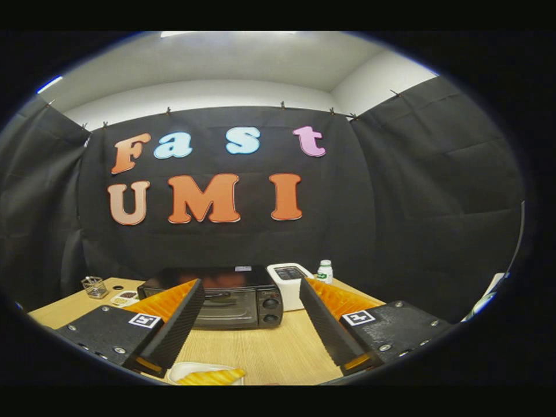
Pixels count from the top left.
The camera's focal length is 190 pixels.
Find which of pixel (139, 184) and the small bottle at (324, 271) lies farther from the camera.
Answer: Pixel (139, 184).
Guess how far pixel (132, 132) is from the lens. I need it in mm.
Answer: About 793 millimeters.
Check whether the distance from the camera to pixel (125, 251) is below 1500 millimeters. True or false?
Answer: True.
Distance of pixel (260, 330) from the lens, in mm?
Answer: About 394 millimeters.
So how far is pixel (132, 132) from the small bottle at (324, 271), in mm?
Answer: About 1325 millimeters.
